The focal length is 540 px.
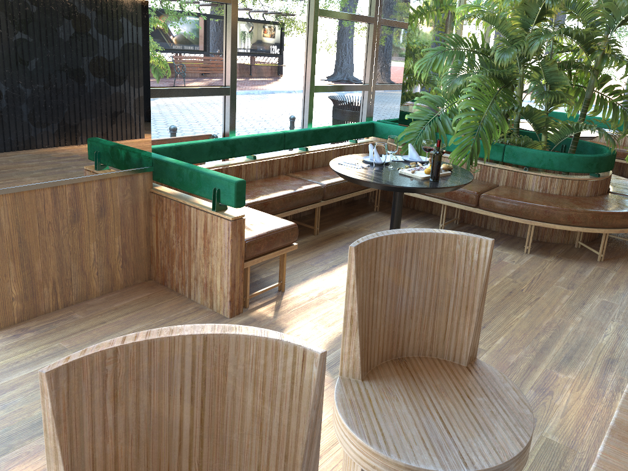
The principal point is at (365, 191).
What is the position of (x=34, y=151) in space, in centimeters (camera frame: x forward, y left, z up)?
(289, 176, 22)

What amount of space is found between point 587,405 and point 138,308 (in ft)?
8.43

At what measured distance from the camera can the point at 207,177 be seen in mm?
3198

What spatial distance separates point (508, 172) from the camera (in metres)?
5.11

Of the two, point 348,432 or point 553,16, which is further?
point 553,16

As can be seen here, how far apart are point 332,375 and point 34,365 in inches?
57.4

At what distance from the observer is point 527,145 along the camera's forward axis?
5432mm

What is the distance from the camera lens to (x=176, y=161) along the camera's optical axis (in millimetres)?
3400

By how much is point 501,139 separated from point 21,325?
4096mm

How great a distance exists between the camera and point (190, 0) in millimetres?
3960

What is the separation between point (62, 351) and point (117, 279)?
717 mm

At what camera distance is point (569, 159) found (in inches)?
192

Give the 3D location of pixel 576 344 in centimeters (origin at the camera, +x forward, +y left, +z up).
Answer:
(329, -127, -92)

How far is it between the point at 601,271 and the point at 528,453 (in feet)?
11.3

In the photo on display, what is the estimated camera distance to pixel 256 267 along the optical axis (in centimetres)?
401

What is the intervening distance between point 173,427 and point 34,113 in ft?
8.07

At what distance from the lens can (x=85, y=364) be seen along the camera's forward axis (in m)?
0.89

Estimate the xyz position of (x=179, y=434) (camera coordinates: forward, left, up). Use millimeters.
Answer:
(1011, 344, -450)

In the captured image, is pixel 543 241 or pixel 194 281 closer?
pixel 194 281

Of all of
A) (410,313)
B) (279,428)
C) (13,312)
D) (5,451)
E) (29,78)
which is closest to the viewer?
(279,428)

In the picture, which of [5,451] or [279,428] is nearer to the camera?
[279,428]

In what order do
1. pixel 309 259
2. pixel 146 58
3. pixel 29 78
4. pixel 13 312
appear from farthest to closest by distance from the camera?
1. pixel 309 259
2. pixel 146 58
3. pixel 13 312
4. pixel 29 78

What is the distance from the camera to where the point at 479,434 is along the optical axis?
138 cm
